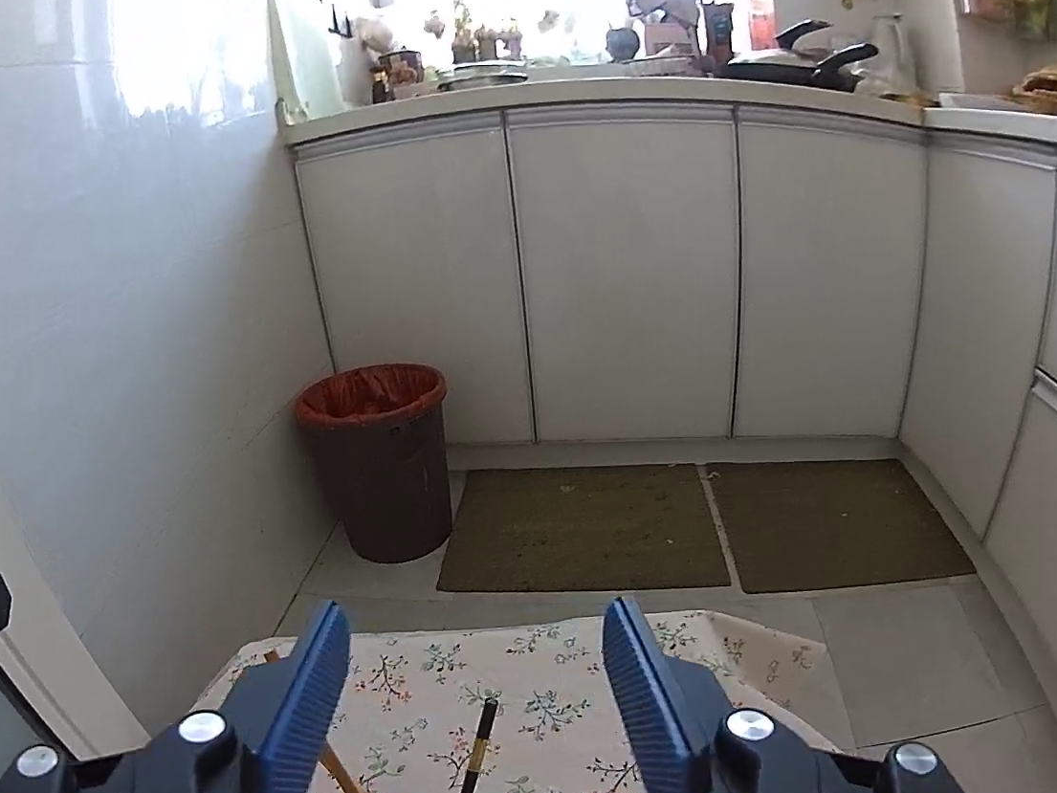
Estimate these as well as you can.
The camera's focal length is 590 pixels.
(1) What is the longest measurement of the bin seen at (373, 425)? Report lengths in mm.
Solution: 362 millimeters
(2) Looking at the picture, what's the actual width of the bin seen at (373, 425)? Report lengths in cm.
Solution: 22.0 centimeters
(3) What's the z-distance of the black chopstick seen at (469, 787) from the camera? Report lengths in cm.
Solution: 27.6 centimeters
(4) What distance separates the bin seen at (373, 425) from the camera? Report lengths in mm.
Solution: 891 millimeters
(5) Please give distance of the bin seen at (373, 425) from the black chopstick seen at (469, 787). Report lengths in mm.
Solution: 675 millimeters
